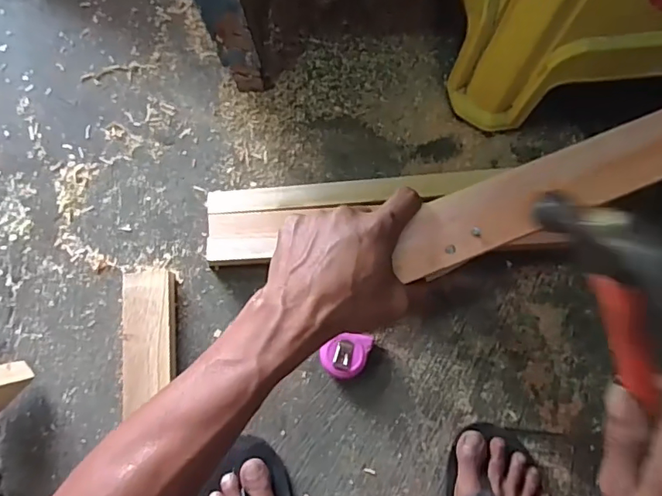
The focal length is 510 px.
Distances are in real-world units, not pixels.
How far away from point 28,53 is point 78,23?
0.270 feet

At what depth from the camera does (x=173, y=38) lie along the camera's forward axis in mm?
735

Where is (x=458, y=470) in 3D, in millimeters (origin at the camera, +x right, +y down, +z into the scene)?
(149, 259, 593)

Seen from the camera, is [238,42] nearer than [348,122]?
Yes

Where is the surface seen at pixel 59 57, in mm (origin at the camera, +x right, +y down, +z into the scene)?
(-384, -270, 727)

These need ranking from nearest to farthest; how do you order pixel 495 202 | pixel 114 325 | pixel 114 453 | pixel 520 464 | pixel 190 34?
pixel 114 453, pixel 495 202, pixel 520 464, pixel 114 325, pixel 190 34

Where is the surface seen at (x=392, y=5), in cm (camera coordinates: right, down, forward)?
(8.8, -34.7, 72.5)

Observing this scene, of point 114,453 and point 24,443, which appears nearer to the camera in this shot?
point 114,453

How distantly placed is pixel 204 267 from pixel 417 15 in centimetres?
46.0

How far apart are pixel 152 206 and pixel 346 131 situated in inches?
11.03

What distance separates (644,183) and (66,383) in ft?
2.180

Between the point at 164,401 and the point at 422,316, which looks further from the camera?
the point at 422,316

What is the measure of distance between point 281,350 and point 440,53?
1.760ft

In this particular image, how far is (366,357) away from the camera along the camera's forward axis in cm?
61.5

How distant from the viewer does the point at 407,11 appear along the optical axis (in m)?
0.723

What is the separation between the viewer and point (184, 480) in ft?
1.035

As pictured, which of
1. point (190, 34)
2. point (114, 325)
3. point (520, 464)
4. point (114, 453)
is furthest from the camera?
point (190, 34)

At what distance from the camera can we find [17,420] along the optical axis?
63.6cm

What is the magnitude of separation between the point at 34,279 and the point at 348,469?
1.536 feet

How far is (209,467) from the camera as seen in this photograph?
0.330 metres

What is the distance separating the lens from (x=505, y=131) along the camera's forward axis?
67.9cm

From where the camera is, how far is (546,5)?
1.614 ft

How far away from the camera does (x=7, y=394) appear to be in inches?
23.82
